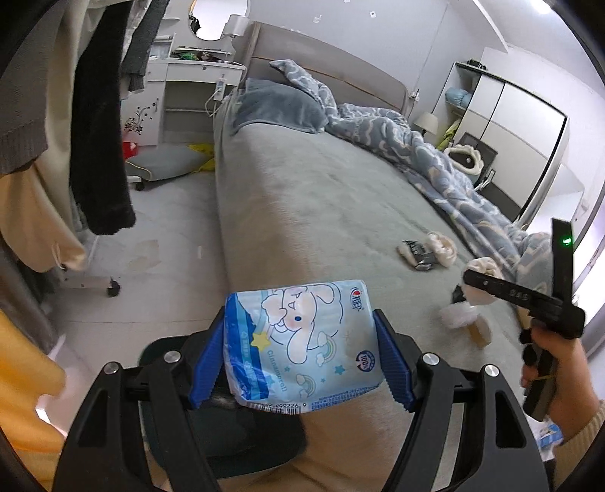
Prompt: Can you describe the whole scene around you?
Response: You are in a bedroom with a large bed covered in a greyish sheet, a pillow and a rumpled patterned blanket. Clothes hang on the left, white furniture stands along the back and right, and a hand on the right holds a black device with a green light. In the foreground, your gripper holds a light blue pack with a cartoon character on it.

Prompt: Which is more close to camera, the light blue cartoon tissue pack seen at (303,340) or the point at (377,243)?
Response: light blue cartoon tissue pack seen at (303,340)

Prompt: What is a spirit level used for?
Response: A spirit level is used to check whether a surface is perfectly horizontal or vertical.

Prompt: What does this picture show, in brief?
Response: It shows a black and blue gripper holding a light blue cartoon-printed pack beside a bed in a lived-in bedroom.

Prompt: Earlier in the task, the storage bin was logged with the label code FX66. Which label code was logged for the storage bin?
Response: The storage bin's label code was FX66.

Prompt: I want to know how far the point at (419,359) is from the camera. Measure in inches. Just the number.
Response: 2.8

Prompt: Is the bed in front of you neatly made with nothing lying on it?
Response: No, the blanket is bunched up and several small items are lying on the bed.

